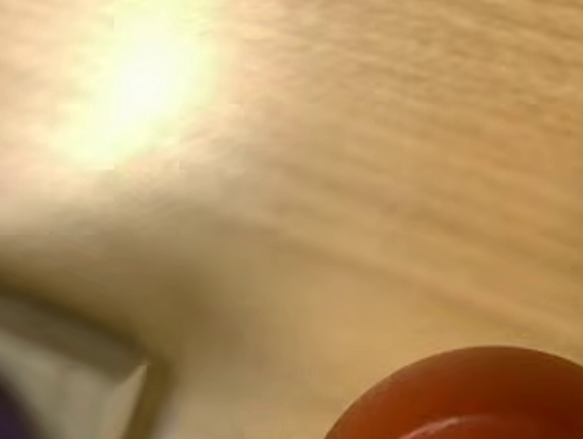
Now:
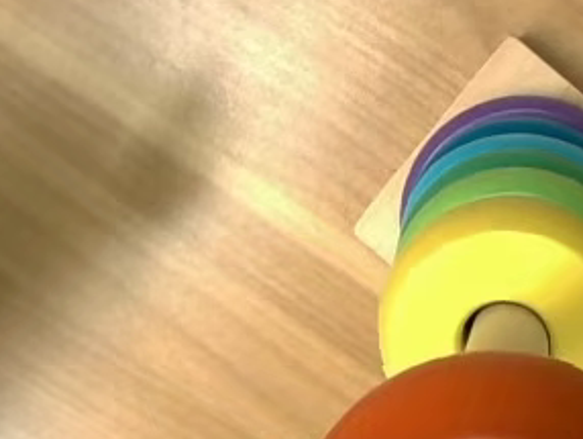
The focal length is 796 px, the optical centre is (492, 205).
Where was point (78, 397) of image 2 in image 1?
out of view
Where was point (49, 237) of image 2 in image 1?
out of view
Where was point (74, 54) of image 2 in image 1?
out of view
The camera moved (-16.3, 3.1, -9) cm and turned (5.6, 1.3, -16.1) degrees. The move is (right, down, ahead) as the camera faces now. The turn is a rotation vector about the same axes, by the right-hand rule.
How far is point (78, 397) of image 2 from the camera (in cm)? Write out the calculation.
Same point in image 1: out of view, so can't triangulate
Estimated depth ≈ 30.6 cm
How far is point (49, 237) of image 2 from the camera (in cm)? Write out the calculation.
Same point in image 1: out of view, so can't triangulate
Estimated depth ≈ 29.5 cm
